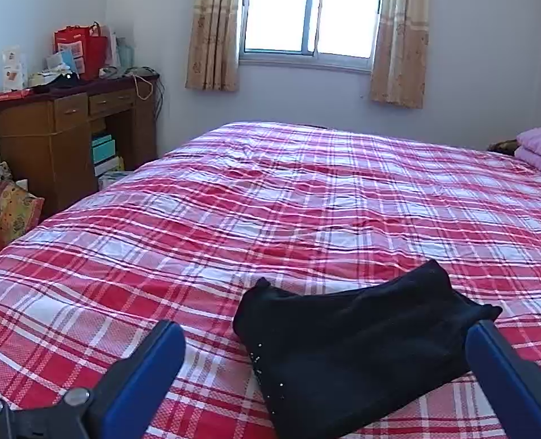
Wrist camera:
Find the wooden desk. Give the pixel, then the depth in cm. (73, 132), 163.9 cm
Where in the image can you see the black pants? (357, 347)
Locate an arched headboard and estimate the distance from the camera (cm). No arched headboard visible
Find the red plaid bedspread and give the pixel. (334, 200)
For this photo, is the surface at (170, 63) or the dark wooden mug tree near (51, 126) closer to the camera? Not in view
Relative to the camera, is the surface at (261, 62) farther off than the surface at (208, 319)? Yes
